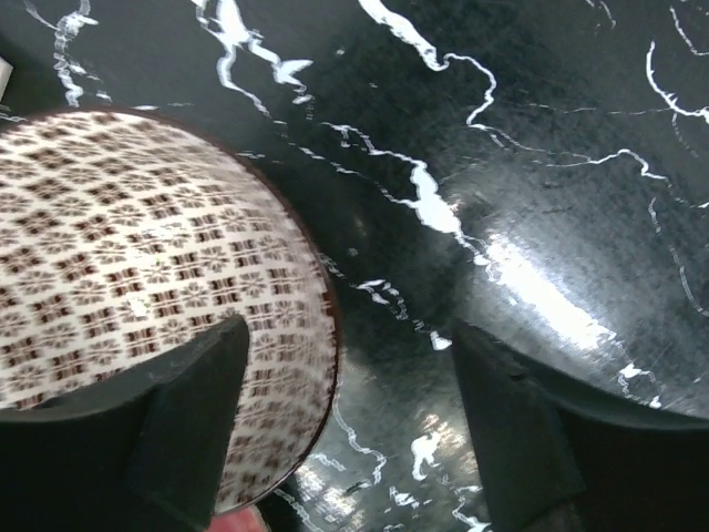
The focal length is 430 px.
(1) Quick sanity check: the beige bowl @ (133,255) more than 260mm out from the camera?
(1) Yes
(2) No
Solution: 2
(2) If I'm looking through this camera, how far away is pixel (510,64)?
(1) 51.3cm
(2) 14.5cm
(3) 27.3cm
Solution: 2
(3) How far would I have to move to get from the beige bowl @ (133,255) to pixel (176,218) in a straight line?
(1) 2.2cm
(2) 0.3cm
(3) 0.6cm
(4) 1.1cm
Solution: 1
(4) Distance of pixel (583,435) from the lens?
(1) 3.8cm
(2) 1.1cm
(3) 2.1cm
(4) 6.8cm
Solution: 4
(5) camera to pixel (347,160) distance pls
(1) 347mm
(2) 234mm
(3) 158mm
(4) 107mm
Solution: 3
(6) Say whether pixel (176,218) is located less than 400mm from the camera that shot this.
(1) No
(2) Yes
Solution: 2
